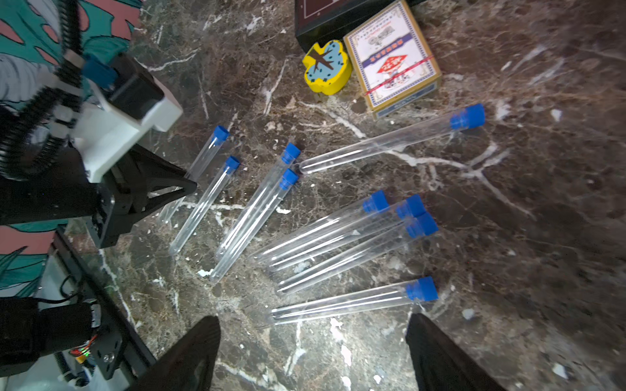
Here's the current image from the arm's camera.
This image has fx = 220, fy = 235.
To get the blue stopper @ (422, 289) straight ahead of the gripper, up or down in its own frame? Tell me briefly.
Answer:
The gripper should go down.
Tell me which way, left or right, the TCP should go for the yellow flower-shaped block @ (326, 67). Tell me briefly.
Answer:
The yellow flower-shaped block @ (326, 67) lies to the gripper's right.
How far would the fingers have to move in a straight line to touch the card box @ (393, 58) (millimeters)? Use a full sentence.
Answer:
Measured from the fingertips, the card box @ (393, 58) is 210 millimeters away.
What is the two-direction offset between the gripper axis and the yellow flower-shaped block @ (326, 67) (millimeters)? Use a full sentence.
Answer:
Move the gripper 15 millimeters to the right and 102 millimeters up.
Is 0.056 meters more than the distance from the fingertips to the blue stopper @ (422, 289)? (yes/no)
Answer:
no
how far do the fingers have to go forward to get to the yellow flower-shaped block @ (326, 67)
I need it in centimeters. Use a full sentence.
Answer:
The yellow flower-shaped block @ (326, 67) lies ahead of the gripper tips, along the gripper axis, by 20.3 centimeters.
